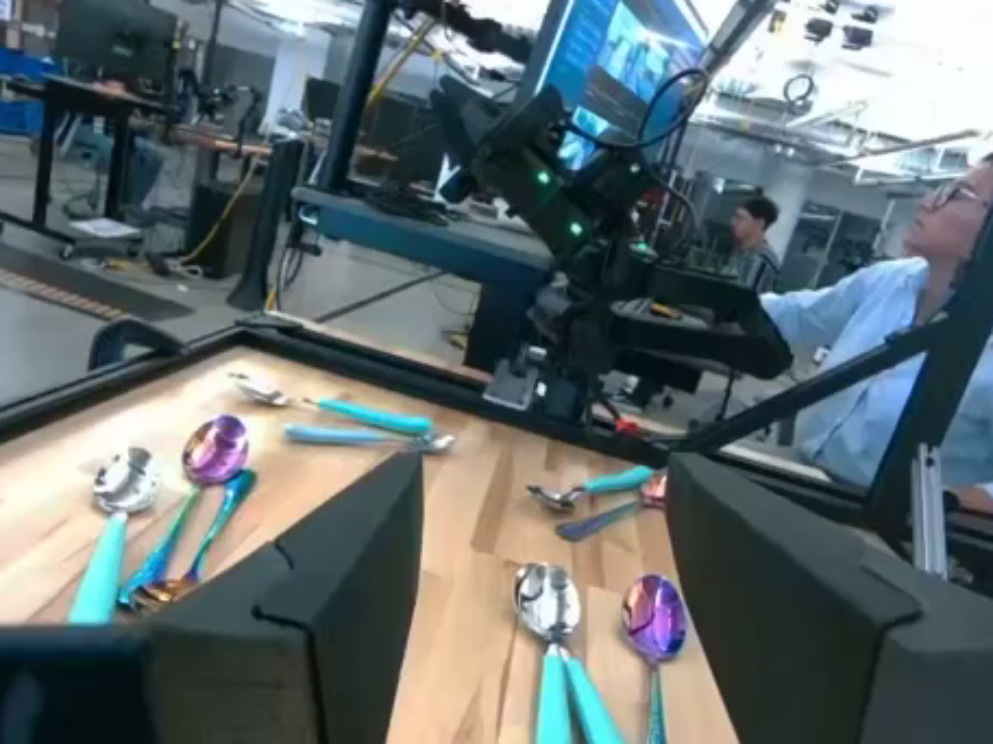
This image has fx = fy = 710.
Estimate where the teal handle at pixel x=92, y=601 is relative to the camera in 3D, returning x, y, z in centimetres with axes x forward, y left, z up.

[34.1, 19.0, -11.8]

